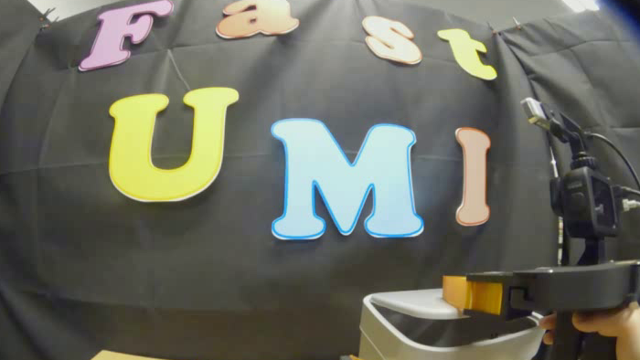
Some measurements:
Please tell me whether pixel (x=75, y=232) or pixel (x=145, y=90) is farther from the camera.
Answer:
pixel (x=145, y=90)
Which one's further back, pixel (x=261, y=14) or pixel (x=31, y=306)?
Answer:
pixel (x=261, y=14)
I'm wondering how far pixel (x=222, y=329) is from pixel (x=145, y=90).
Answer:
79.5 centimetres
What distance is pixel (x=146, y=195) from the camera at?
Answer:
64.4 centimetres
Checking: how far is pixel (x=222, y=329) from my camera right now?
Answer:
60.6 centimetres
